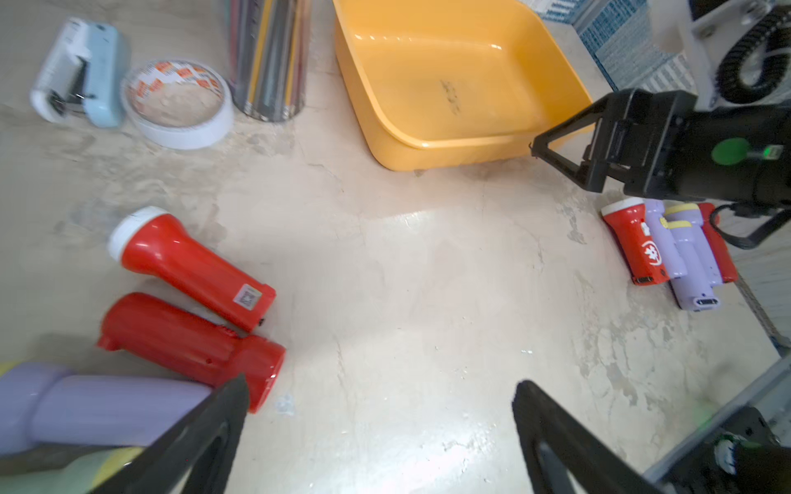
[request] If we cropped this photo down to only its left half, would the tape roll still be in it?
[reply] Yes
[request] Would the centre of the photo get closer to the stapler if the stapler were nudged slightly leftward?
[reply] No
